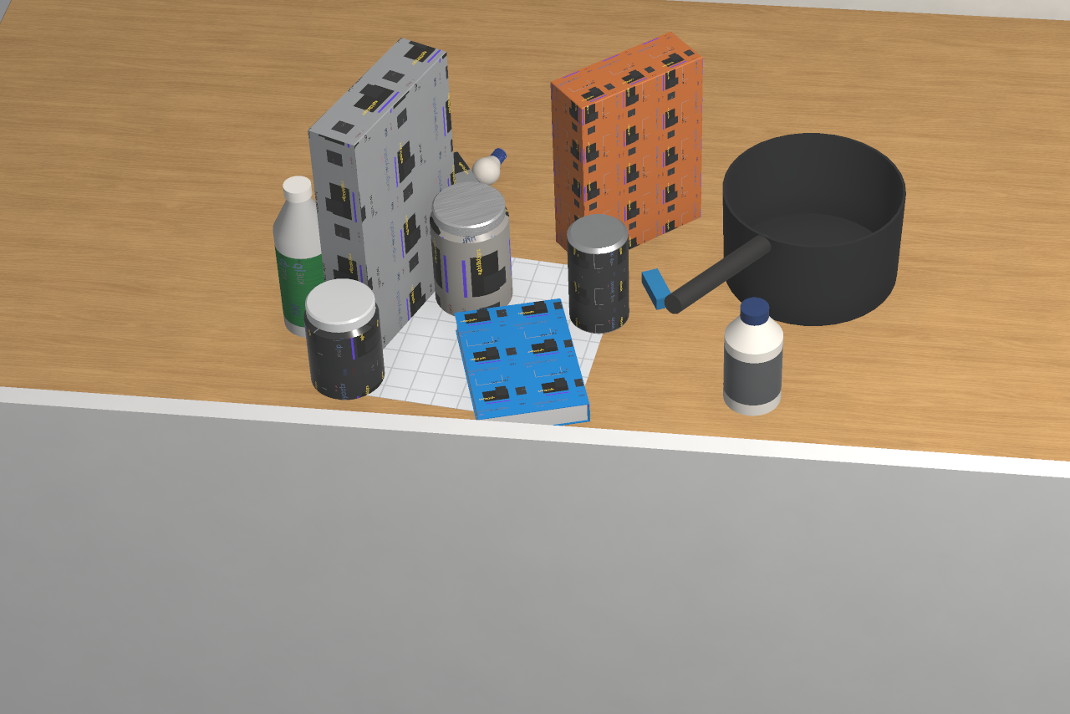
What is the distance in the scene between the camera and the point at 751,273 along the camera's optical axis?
2.917 meters

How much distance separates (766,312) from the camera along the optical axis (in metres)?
2.759

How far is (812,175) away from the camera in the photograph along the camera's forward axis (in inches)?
119.39

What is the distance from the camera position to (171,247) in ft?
10.057

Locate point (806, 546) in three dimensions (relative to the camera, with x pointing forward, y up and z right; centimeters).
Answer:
(236.6, -16.7, 24.0)

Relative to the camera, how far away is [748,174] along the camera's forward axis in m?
2.999

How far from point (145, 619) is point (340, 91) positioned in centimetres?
93.4

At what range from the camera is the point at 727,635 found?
2459 mm

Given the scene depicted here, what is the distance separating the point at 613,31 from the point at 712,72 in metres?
0.151

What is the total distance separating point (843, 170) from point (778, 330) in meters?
0.310

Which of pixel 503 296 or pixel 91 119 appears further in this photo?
pixel 91 119

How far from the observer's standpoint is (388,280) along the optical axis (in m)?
2.880

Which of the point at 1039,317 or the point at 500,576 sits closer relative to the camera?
the point at 500,576

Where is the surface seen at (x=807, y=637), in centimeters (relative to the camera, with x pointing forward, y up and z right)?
(244.6, -25.6, 24.9)

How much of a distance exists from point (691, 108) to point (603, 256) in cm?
22.3

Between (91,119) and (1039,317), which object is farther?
(91,119)

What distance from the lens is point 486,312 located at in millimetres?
2925

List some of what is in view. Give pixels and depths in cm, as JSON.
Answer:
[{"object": "book", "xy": [522, 364], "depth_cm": 285.9}, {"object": "jar", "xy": [343, 339], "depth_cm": 280.0}]
